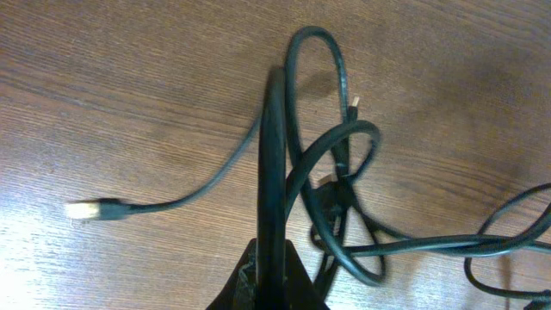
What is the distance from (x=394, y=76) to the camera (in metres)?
0.265

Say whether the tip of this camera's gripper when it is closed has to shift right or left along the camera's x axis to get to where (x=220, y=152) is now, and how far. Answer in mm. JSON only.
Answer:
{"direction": "left", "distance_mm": 48}

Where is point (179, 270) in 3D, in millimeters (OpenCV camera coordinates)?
(-90, 107, 259)

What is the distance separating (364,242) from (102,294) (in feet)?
0.829

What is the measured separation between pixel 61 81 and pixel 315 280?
28.8cm

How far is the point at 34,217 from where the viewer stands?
0.231m

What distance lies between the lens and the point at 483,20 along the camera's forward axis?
0.272m

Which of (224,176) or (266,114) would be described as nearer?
(266,114)

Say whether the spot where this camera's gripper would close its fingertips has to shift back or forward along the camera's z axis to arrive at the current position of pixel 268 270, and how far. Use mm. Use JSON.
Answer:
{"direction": "back", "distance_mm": 26}

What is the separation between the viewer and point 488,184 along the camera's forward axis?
301 millimetres

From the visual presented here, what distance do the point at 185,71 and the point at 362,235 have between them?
0.229 metres

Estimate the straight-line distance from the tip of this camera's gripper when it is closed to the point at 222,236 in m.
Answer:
0.178

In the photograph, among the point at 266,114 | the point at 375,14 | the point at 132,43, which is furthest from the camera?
the point at 375,14

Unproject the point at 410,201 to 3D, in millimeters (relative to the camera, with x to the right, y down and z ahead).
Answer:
(139, 47, 288)

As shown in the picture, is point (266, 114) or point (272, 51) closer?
point (266, 114)

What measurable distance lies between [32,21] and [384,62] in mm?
292

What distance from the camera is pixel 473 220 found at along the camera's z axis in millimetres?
304

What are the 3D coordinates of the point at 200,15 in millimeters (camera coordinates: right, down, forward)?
(-63, -116, 230)

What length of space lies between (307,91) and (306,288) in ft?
0.695

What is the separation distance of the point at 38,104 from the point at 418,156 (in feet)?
1.121

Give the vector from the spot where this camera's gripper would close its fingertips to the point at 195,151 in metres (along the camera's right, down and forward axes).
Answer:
(-0.069, -0.038, 0.150)

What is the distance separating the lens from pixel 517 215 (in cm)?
31.3

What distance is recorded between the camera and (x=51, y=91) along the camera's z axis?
0.220 metres

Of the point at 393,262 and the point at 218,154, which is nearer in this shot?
the point at 218,154

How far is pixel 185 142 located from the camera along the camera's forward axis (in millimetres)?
243

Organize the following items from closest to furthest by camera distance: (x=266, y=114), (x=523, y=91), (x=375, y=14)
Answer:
1. (x=266, y=114)
2. (x=375, y=14)
3. (x=523, y=91)

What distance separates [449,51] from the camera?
27.1 centimetres
